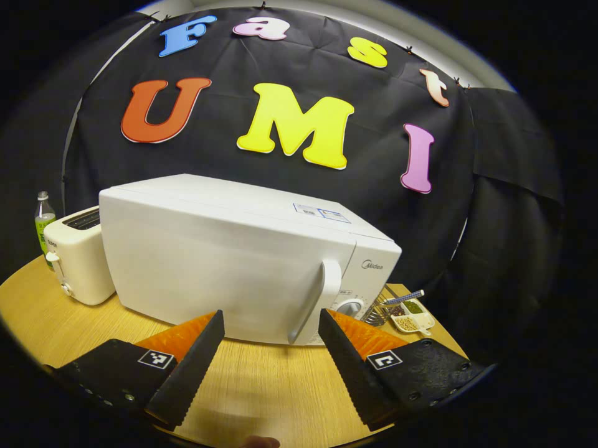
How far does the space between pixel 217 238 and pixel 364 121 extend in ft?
2.043

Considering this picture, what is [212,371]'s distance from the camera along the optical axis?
185 millimetres

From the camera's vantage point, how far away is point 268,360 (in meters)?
0.240

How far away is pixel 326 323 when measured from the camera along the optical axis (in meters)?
0.125

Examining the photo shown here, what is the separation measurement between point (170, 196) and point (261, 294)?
6.88 inches

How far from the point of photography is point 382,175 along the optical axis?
1.982 feet

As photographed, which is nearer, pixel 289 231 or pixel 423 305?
pixel 289 231

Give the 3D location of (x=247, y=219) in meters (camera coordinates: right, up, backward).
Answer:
(-0.052, 0.005, -0.198)

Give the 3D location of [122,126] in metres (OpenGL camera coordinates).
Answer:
(-0.556, 0.377, -0.372)

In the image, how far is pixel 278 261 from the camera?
0.215m

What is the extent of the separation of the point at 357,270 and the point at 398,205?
1.701ft

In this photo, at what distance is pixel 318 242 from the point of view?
21.2 cm

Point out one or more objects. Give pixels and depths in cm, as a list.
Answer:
- handle (322, 301): 20.6 cm
- microwave oven (247, 262): 21.0 cm

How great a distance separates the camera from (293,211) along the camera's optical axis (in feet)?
0.879

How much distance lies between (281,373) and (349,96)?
2.730 feet

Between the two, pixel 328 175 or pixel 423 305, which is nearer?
pixel 328 175

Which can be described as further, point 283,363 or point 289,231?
point 283,363

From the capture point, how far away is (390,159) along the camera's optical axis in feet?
1.951
